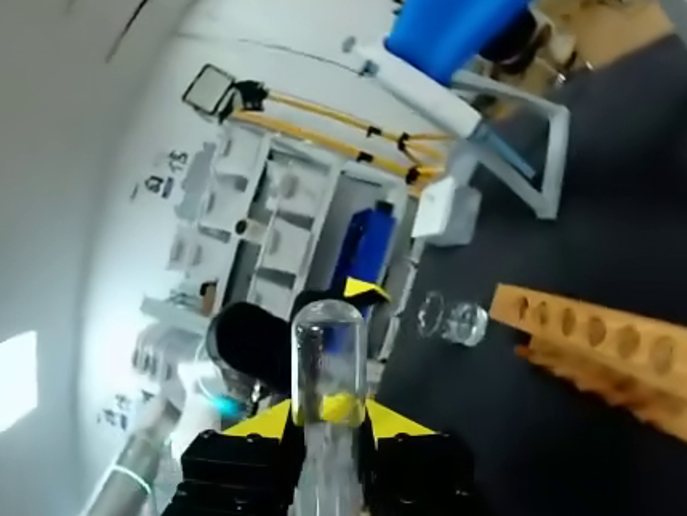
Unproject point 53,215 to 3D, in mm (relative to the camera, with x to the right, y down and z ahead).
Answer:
(-1870, -319, 1582)

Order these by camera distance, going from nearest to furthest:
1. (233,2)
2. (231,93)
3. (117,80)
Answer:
(231,93) < (117,80) < (233,2)

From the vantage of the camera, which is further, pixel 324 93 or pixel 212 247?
pixel 324 93

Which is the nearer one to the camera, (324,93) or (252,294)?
(252,294)

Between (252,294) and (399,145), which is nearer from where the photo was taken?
(252,294)

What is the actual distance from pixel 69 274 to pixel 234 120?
5.595 ft

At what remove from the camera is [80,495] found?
2.120 meters

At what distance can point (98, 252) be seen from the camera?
2146 millimetres

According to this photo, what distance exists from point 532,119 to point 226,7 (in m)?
2.896

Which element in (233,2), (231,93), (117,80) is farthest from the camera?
(233,2)

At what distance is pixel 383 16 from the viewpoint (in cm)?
235.5

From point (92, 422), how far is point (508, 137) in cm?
347.0

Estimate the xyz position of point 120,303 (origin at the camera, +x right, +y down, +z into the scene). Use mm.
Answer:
(-1721, 328, 2191)

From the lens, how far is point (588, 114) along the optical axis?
0.316 metres

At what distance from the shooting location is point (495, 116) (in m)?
2.067

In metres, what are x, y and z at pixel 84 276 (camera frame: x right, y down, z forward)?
(-2.081, 0.110, 2.131)

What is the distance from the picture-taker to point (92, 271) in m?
2.142

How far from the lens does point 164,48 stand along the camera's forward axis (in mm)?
2125

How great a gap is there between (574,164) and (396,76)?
0.820 ft

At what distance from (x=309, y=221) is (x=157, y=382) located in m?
1.374

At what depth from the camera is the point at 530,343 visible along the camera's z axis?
319 millimetres

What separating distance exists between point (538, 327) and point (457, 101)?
0.208 m

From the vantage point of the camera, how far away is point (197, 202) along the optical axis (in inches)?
87.92
